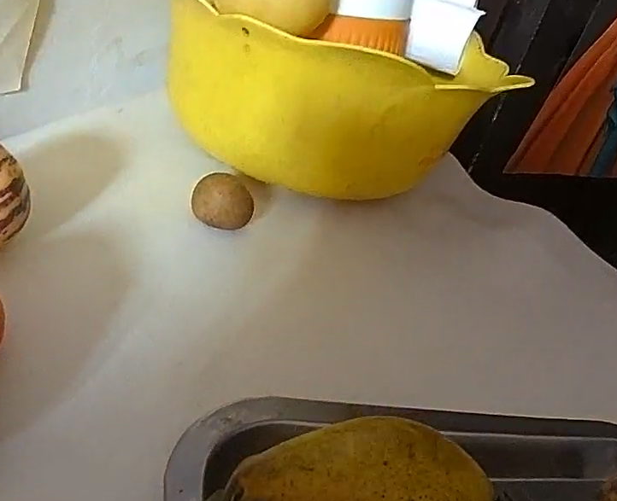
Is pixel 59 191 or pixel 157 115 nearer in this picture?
pixel 59 191

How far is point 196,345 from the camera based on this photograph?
0.23 meters

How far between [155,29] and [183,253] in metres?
0.18

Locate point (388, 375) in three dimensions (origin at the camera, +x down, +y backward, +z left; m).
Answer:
(0.050, -0.249, -0.032)

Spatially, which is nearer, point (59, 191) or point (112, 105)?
point (59, 191)

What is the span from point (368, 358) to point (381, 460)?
0.436 feet

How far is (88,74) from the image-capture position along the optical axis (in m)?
0.35

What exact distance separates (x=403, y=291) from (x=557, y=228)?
185mm

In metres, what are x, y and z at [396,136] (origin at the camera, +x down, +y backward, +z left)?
(-0.057, -0.306, -0.042)

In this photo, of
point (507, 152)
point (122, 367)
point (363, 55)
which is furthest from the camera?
point (507, 152)

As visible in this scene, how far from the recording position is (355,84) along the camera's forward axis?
0.28m

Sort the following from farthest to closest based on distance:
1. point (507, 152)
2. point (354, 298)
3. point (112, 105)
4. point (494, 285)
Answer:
1. point (507, 152)
2. point (112, 105)
3. point (494, 285)
4. point (354, 298)

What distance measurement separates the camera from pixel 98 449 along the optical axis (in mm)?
179

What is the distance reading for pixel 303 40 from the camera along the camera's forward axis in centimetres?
25.7

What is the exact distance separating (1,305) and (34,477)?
0.204ft

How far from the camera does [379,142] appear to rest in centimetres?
30.7

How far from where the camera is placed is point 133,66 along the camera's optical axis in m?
0.38

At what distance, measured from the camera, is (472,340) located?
0.29m

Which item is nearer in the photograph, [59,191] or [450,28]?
[59,191]

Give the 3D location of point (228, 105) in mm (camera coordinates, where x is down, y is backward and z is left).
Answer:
(-72, -304, 39)

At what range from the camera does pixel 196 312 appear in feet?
0.81

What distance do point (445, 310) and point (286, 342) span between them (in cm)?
9.3

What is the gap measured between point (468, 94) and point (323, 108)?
70 millimetres
